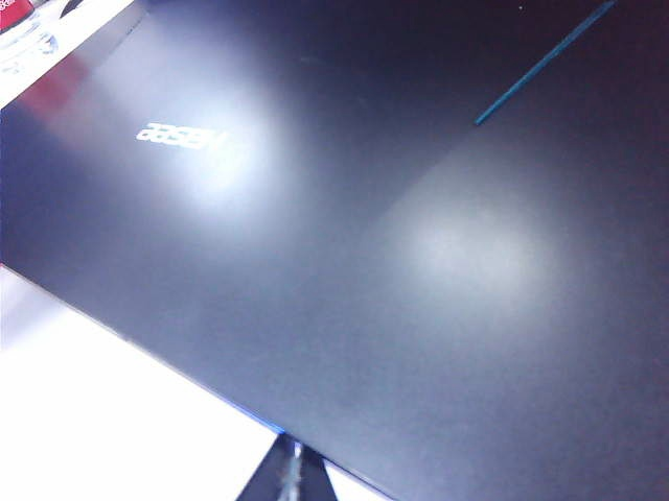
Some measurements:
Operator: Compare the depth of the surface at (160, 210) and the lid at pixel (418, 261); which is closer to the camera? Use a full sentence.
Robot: Of the surface at (160, 210) and the lid at pixel (418, 261), the lower depth value goes to the lid at pixel (418, 261).
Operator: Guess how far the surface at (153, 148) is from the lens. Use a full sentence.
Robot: Seen from the camera, the surface at (153, 148) lies at a depth of 7.0 inches.
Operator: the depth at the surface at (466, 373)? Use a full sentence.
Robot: The estimated depth of the surface at (466, 373) from the camera is 3.6 inches.
